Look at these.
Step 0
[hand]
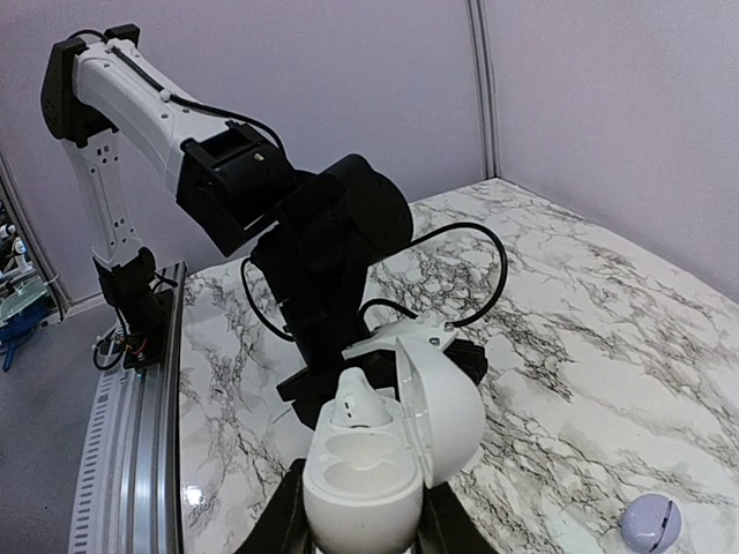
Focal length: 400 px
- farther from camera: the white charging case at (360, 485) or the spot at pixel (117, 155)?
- the spot at pixel (117, 155)
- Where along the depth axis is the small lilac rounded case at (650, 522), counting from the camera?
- about 0.199 metres
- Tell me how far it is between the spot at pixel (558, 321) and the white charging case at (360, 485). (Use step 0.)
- about 0.442 metres
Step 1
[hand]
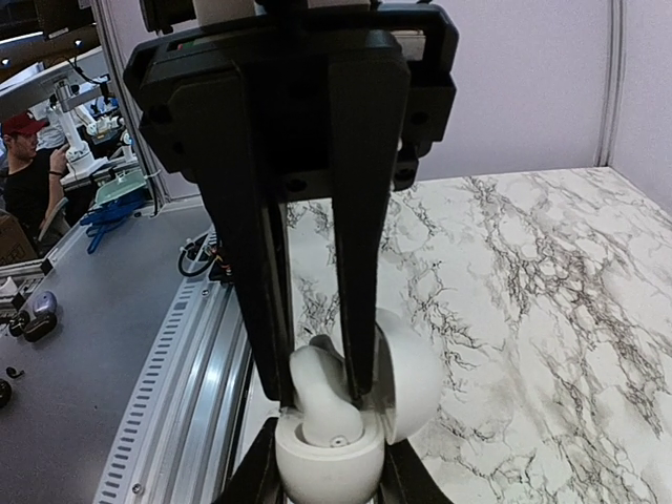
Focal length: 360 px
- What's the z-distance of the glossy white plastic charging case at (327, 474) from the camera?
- about 0.060 metres
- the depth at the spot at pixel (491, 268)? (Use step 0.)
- about 0.558 metres
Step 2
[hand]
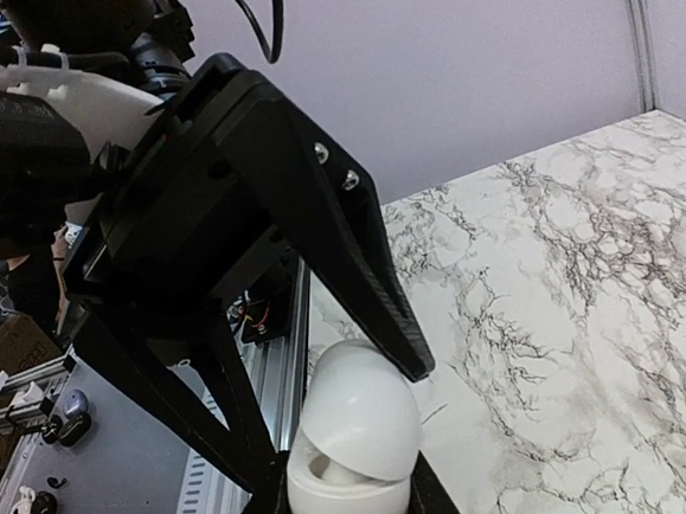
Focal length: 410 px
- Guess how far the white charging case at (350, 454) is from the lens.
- about 0.062 metres
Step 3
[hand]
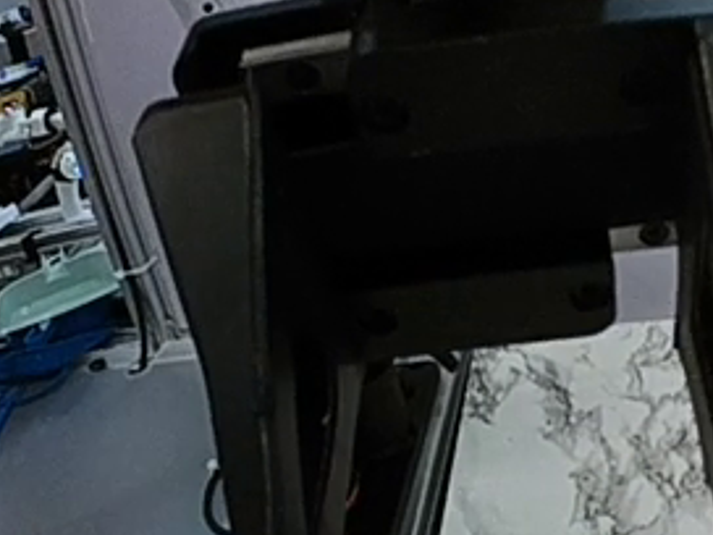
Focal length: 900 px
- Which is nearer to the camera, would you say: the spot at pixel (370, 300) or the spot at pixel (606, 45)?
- the spot at pixel (606, 45)
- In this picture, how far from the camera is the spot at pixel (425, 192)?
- about 0.157 metres
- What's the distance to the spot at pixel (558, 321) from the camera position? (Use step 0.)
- about 0.437 metres
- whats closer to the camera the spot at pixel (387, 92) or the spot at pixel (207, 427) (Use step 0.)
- the spot at pixel (207, 427)
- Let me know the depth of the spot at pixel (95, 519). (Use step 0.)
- about 0.293 metres
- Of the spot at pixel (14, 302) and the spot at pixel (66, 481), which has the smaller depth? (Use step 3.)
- the spot at pixel (66, 481)
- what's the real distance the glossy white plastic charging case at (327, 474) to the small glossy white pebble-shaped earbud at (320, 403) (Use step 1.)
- about 0.016 metres
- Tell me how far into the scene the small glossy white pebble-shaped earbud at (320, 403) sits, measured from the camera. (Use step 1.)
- about 0.072 metres
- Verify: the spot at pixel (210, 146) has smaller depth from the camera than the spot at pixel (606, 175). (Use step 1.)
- yes
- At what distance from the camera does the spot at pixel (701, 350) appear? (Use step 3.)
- about 0.137 metres
